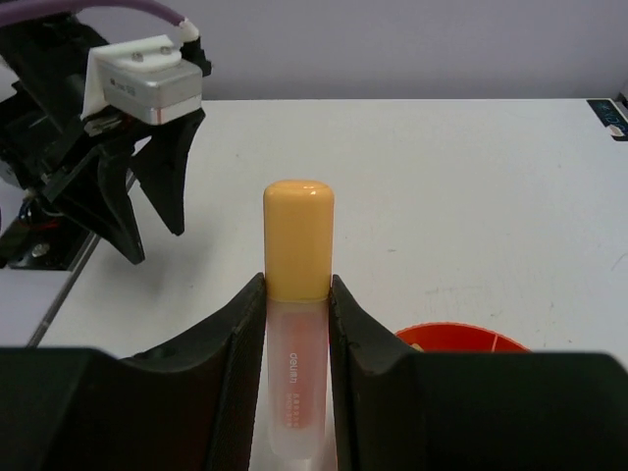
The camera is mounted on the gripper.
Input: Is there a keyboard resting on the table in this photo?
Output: No, there is no keyboard on the table.
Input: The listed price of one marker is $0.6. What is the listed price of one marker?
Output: $0.6 per marker
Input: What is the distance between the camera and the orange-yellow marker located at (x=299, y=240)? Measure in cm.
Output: 12.9 cm.
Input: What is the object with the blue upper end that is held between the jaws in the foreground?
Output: Its upper end is orange-yellow, not blue; it resembles a marker.
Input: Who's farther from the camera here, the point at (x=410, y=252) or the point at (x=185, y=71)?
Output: The point at (x=410, y=252).
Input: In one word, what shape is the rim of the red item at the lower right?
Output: Round
